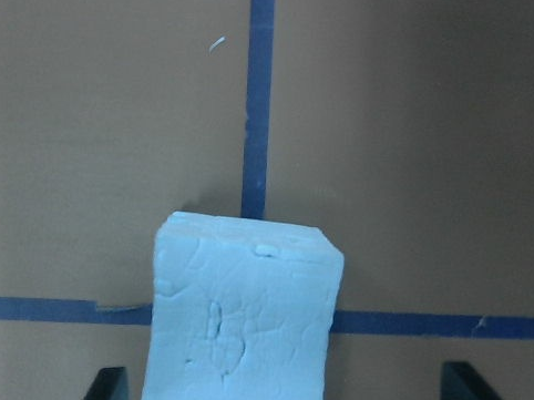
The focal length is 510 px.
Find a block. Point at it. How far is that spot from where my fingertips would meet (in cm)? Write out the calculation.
Where the fingertips would meet: at (280, 375), depth ≈ 16.0 cm
Block: at (246, 288), depth ≈ 15.7 cm
Forward = object depth − fingertip depth = 15.7 − 16.0 = -0.3 cm
Right of the fingertips ≈ -1.1 cm
Down from the fingertips ≈ -2.8 cm
Distance = √(forward² + right² + down²) = √((-0.3)² + (-1.1)² + (-2.8)²) = 3.0 cm
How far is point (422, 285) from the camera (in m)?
0.218
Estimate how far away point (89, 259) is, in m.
0.215
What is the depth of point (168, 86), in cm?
20.9
